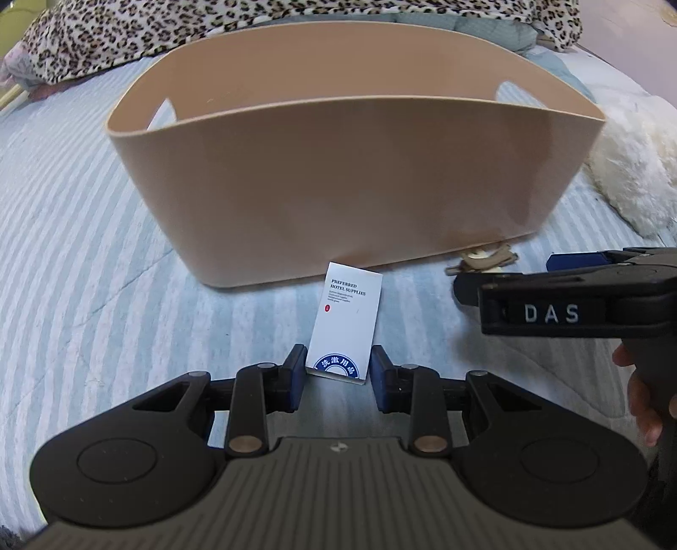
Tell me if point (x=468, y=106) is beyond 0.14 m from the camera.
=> no
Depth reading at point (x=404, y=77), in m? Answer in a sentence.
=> Looking through the camera, point (x=404, y=77) is about 0.260 m away.
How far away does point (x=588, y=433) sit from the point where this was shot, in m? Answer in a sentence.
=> Point (x=588, y=433) appears at a camera distance of 0.050 m.
